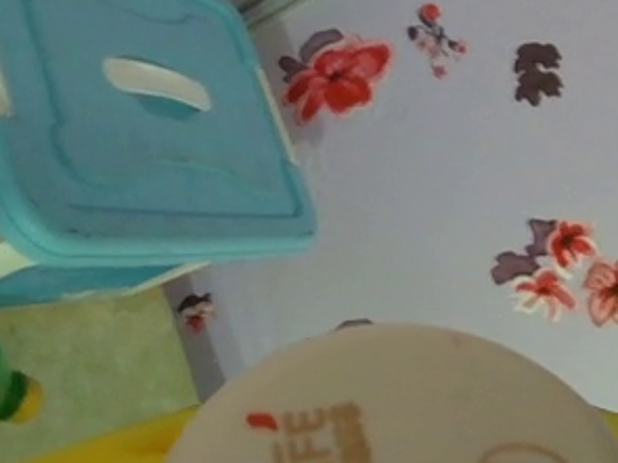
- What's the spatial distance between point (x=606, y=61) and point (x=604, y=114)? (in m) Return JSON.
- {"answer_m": 0.045}
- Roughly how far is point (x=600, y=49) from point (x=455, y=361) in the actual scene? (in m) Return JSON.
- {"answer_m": 0.677}
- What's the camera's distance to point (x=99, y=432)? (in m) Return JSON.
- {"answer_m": 0.657}
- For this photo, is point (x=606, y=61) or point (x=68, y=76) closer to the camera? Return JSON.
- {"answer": "point (x=68, y=76)"}
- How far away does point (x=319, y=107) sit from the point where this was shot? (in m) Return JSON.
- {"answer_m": 0.792}
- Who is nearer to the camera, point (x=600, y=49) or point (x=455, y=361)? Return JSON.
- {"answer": "point (x=455, y=361)"}
